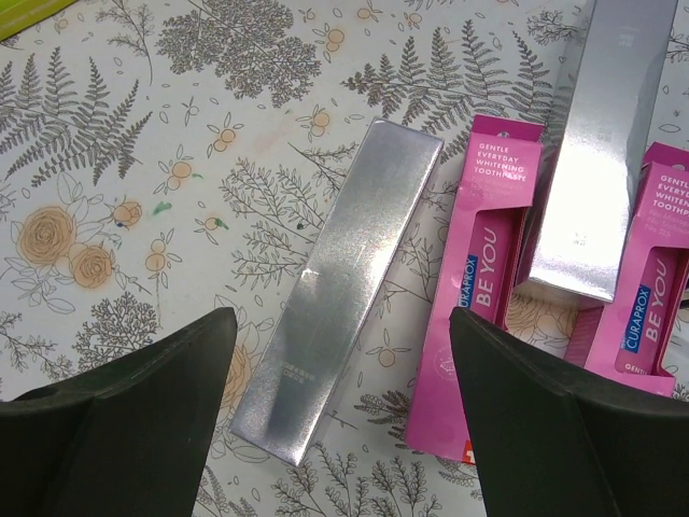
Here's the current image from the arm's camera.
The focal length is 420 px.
1. How far does the TCP still need to travel forward to reach the level of the silver toothpaste box seen at (x=599, y=124)? I need it in m.
0.097
2. Tell me if the tool tip is pointed at the pink box seen at (x=503, y=150) with no more than 0.04 m of miss.
No.
3. If the gripper moves 0.045 m in the direction it points, is it still short of the pink box seen at (x=503, y=150), or not?
Yes.
4. How far do I shift left or right to line up with the silver toothpaste box seen at (x=599, y=124)? I need it in m. Use signs: + is right.
0.121
